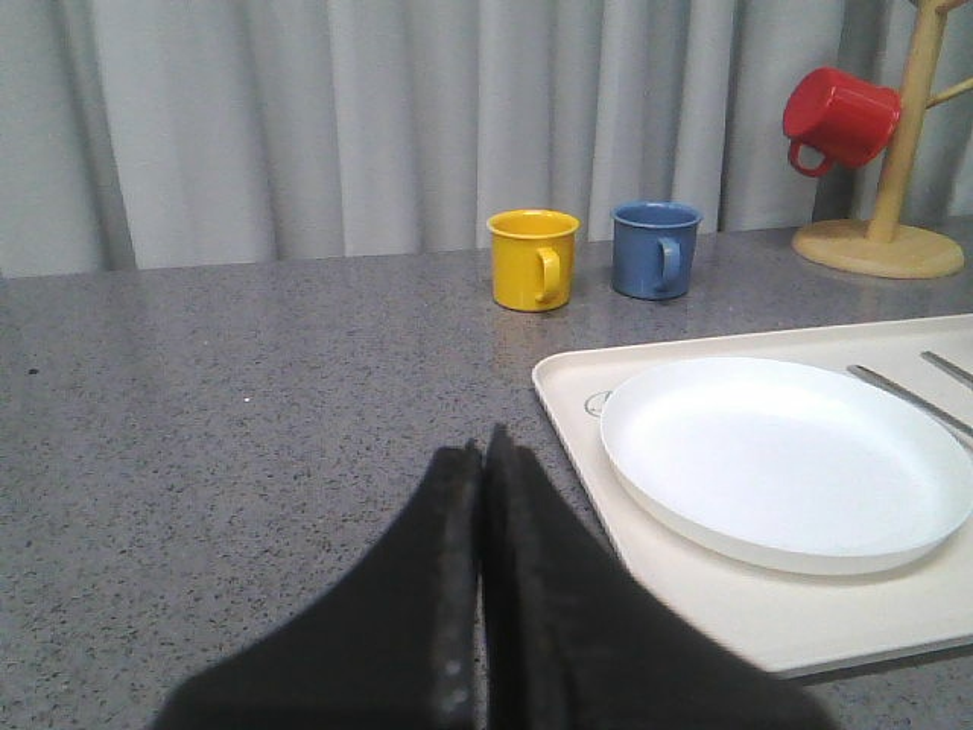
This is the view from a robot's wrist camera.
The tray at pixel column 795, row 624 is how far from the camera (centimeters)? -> About 31.4 centimeters.
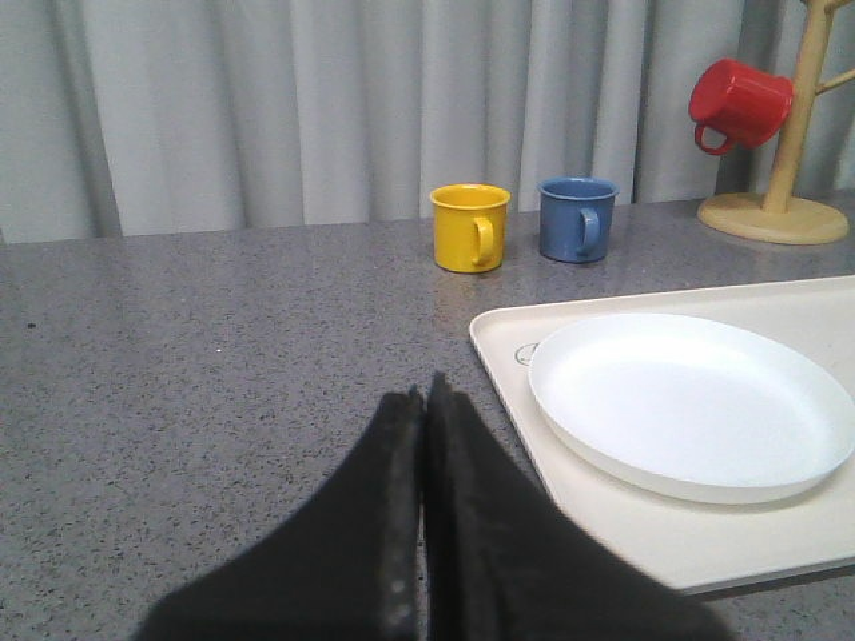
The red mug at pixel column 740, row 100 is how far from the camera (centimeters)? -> About 65.5 centimeters.
